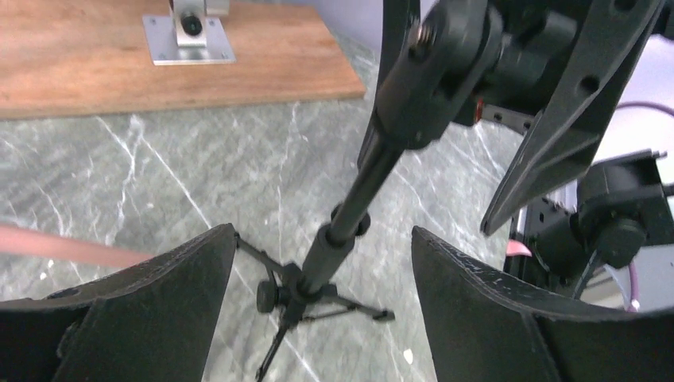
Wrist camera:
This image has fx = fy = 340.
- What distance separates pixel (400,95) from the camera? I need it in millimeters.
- 92 mm
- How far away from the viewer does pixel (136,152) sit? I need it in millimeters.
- 346 mm
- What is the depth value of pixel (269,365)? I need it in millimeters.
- 270 mm
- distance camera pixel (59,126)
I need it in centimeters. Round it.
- 34 cm
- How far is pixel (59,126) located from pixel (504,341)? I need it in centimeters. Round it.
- 42 cm
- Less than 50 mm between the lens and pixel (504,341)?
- no
